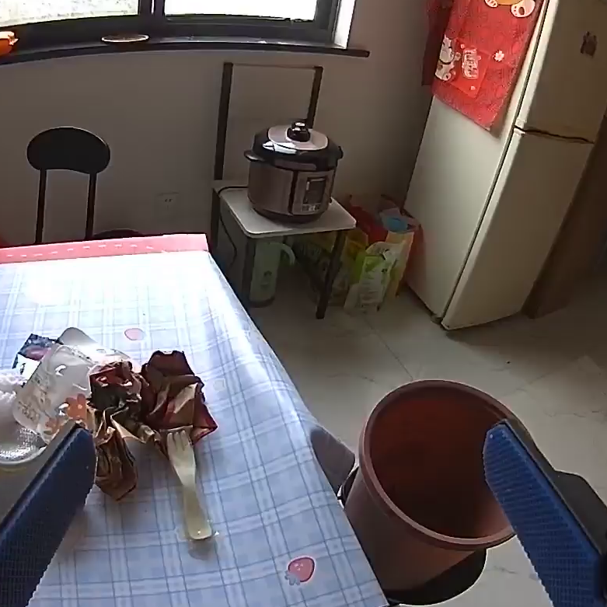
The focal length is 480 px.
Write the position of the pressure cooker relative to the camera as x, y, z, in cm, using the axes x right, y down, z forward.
[2.8, -36.4, 135.6]
